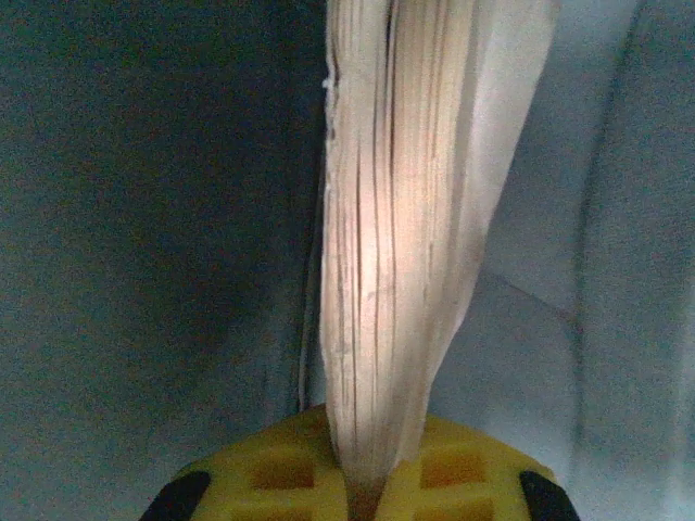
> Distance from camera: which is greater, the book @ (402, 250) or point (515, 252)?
Point (515, 252).
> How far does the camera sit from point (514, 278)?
Around 11.3cm.
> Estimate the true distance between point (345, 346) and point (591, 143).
Around 7.8cm.
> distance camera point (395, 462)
Around 6.6cm.
